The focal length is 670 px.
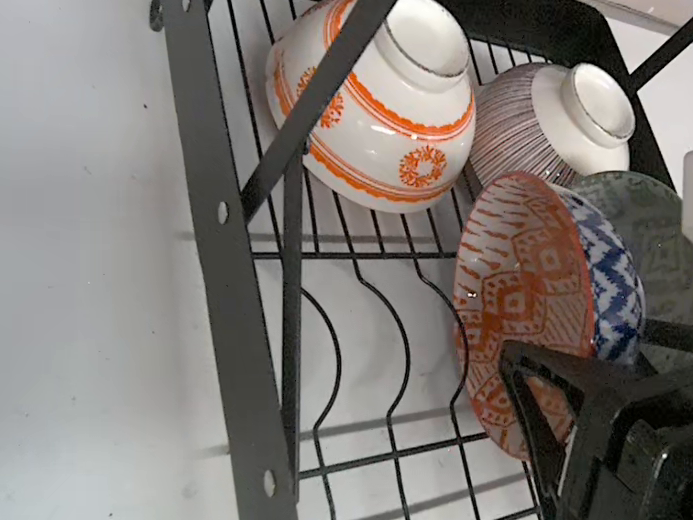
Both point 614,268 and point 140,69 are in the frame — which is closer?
point 614,268

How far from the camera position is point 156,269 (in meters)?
0.31

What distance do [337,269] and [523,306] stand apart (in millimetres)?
95

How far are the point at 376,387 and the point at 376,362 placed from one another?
12 millimetres

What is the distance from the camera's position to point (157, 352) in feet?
0.95

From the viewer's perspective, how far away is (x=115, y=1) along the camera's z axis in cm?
35.9

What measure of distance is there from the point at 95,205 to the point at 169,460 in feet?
0.35

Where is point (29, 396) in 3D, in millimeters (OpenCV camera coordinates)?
(-111, 47, 265)

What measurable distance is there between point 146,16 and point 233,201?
0.15 meters

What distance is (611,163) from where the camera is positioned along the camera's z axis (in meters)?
0.37

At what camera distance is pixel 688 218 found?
197 mm

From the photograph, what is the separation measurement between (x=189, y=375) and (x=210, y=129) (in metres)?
0.09

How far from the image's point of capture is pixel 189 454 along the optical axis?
0.910 ft

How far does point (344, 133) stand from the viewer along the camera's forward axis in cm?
31.4

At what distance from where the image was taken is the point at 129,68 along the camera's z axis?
345mm

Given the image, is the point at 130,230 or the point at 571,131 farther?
the point at 571,131

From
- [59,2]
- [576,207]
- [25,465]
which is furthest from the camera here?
[59,2]

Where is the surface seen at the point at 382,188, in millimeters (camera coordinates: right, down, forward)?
(20, -32, 326)

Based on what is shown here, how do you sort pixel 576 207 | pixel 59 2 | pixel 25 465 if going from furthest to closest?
pixel 59 2, pixel 576 207, pixel 25 465

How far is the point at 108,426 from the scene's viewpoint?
10.67 inches

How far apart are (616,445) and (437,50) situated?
0.632 feet

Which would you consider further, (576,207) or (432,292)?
(432,292)

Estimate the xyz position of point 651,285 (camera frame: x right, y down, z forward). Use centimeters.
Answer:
(14.7, 1.1, 30.4)
